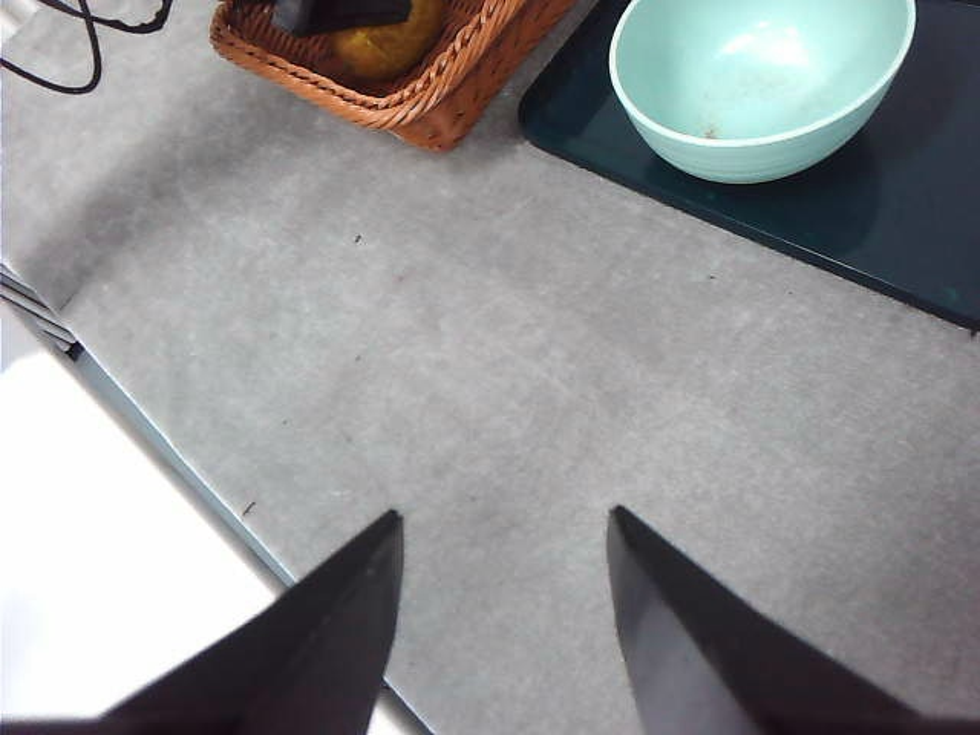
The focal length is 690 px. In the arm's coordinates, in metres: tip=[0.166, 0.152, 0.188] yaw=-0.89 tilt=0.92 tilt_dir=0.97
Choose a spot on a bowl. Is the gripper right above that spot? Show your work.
Bowl: at (760, 77)
Spot straight below the gripper: (658, 644)
Offset right in the image ~ 0.079 m
Offset up in the image ~ 0.259 m
Image right, in the arm's axes = (cos(yaw), sin(yaw)) = (cos(-0.89), sin(-0.89)) = (0.629, -0.777)
Image up, in the arm's axes = (-sin(yaw), cos(yaw)) = (0.777, 0.629)
Move = offset right * image right + offset up * image up = 0.079 * (0.629, -0.777) + 0.259 * (0.777, 0.629) = (0.251, 0.102) m
Goal = tip + move = (0.166, 0.152) + (0.251, 0.102) = (0.417, 0.254) m
Distance to move = sqrt(0.251**2 + 0.102**2) = 0.271 m
Lined up (within 0.02 m)? 0.271 >= 0.02, so no
